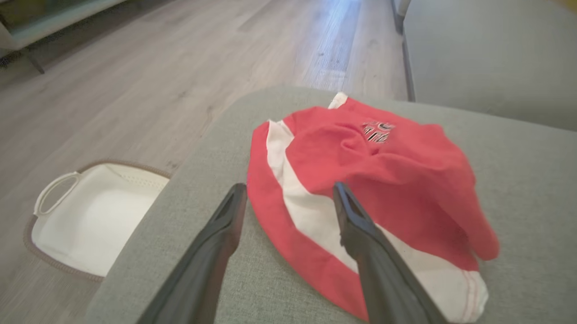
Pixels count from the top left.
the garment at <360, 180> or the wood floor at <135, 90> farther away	the wood floor
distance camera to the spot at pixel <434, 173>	13.6 centimeters
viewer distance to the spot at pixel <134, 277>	18.6 centimeters
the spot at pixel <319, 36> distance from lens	136.4 centimeters
